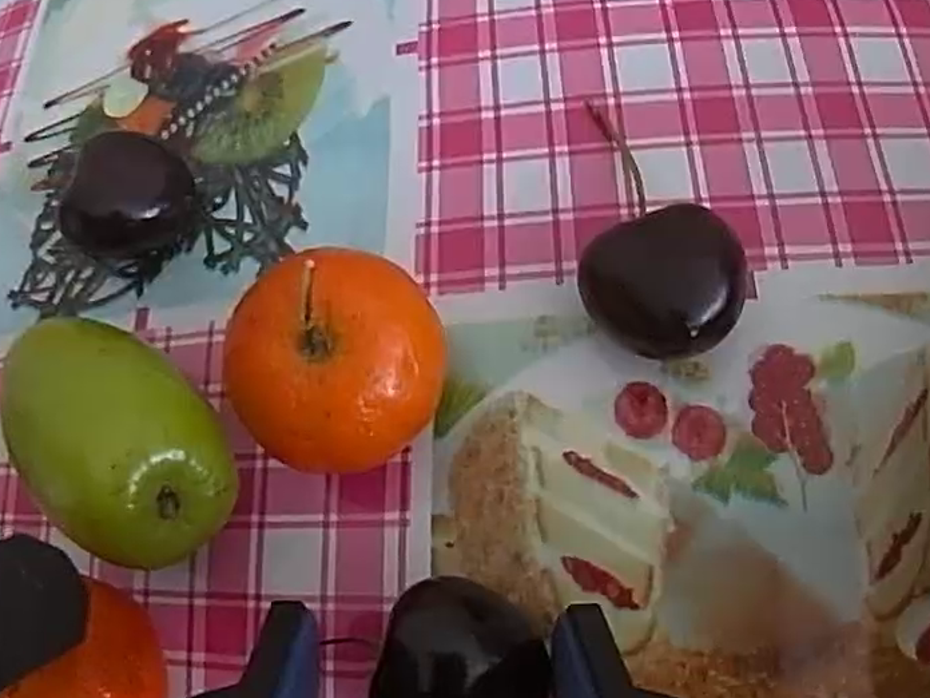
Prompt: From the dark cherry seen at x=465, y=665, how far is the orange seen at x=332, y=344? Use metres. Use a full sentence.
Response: The dark cherry seen at x=465, y=665 and the orange seen at x=332, y=344 sit about 0.052 m from each other.

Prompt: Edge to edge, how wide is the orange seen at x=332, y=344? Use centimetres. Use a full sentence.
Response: Width-wise, the orange seen at x=332, y=344 comes in at 3.5 cm.

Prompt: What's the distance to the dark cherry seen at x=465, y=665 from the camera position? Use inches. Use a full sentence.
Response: The dark cherry seen at x=465, y=665 lies at roughly 4.5 in from the camera.

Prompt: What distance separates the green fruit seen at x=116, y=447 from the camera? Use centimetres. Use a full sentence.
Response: Relative to the camera, the green fruit seen at x=116, y=447 sits at a depth of 12.6 cm.

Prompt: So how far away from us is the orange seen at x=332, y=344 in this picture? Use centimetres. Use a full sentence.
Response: In this image, the depth of the orange seen at x=332, y=344 is roughly 12.5 cm.

